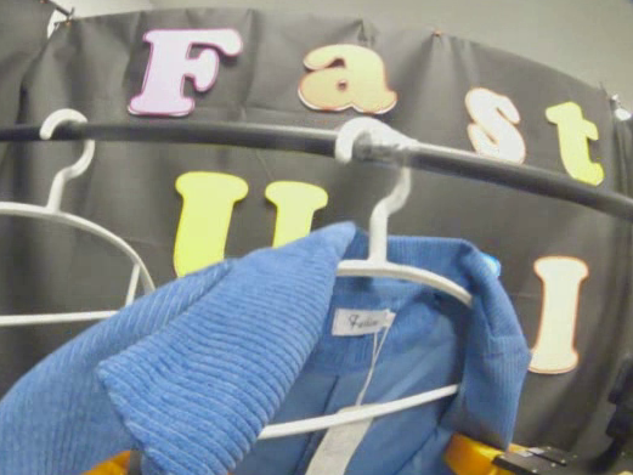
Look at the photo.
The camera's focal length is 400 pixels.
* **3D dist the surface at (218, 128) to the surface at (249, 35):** 83.6 centimeters
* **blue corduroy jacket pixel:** (222, 356)
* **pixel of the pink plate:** Not in this picture
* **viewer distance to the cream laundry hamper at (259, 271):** Not in the image
